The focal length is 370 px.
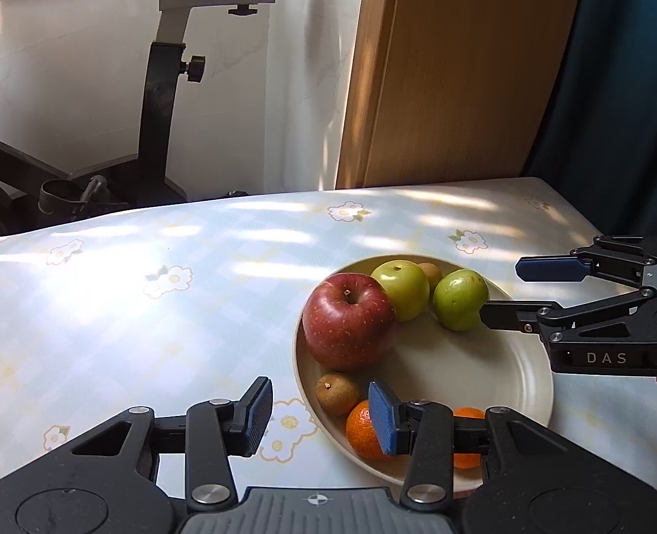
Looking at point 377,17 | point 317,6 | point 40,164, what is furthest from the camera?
point 40,164

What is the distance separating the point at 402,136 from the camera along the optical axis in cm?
44.3

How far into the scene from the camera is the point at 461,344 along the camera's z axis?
0.272 meters

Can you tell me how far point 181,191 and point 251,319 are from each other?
0.609m

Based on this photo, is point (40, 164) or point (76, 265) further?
point (40, 164)

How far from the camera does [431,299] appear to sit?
299mm

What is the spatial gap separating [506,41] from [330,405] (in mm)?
478

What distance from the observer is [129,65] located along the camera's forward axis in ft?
2.340

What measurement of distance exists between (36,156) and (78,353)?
86.7 centimetres

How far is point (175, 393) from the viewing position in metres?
0.221

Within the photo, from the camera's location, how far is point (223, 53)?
0.789 metres

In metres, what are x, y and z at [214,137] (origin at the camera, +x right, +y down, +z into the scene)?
(-0.311, -0.364, 0.940)

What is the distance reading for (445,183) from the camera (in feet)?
1.674

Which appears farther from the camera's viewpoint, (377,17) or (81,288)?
(377,17)

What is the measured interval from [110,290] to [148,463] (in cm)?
25.8

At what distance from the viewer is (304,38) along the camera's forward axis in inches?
22.84

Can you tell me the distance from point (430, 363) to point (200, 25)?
898mm

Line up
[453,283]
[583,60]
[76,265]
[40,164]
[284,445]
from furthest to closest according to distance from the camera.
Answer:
1. [40,164]
2. [583,60]
3. [76,265]
4. [453,283]
5. [284,445]

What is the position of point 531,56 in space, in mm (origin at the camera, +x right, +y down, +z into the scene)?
(285, -305, 396)

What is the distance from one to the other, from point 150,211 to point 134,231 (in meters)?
0.039

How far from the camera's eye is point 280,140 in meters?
0.854

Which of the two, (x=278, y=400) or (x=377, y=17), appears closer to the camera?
(x=278, y=400)

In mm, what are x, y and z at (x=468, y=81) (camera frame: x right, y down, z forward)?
(180, -243, 406)
